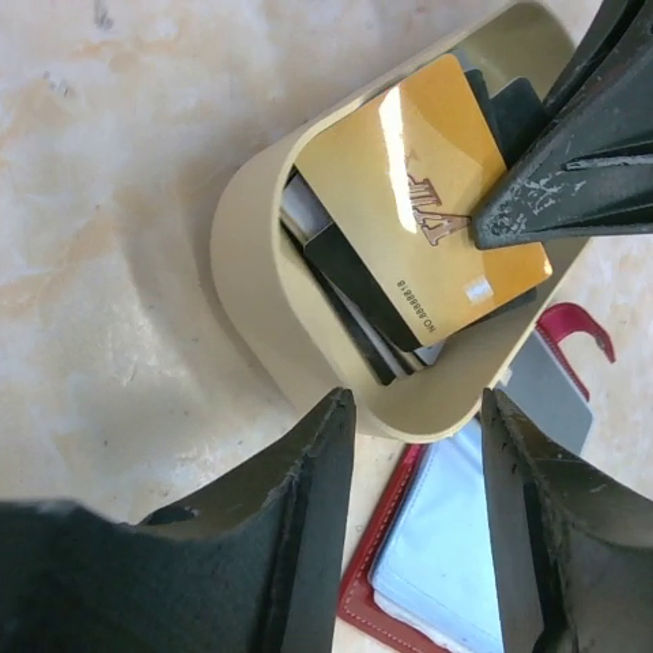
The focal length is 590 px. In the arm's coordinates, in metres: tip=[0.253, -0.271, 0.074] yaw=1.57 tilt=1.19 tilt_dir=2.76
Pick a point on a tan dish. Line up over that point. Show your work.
Tan dish: at (516, 46)
Spot straight below the gripper: (288, 407)
Gap right in the image ≈ 0.087 m
Gap up in the image ≈ 0.157 m
Image right, in the arm's axes = (cos(yaw), sin(yaw)) = (cos(1.57), sin(1.57)) = (0.001, 1.000)
Image up, in the arm's axes = (-sin(yaw), cos(yaw)) = (-1.000, 0.001)
Move = gap right × image right + gap up × image up = 0.087 × (0.001, 1.000) + 0.157 × (-1.000, 0.001) = (-0.157, 0.087) m
New position = tip + move = (0.253, -0.271) + (-0.157, 0.087) = (0.096, -0.184) m
Distance to move = √((-0.157)² + 0.087²) = 0.179 m
Lined up to begin with (within 0.02 m)? 0.179 ≥ 0.02, so no
